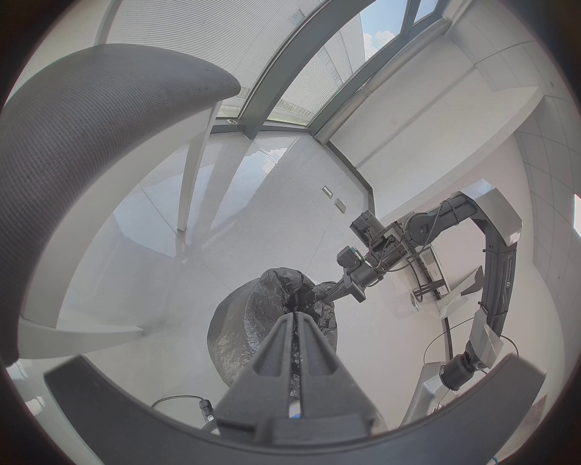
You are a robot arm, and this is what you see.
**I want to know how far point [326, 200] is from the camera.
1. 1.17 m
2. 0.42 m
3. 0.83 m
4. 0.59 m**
1

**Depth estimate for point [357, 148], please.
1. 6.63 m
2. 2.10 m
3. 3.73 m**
2

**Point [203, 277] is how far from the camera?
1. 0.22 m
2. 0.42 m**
2

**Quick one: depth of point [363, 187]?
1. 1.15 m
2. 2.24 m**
2

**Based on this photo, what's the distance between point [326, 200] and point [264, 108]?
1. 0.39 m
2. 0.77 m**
2

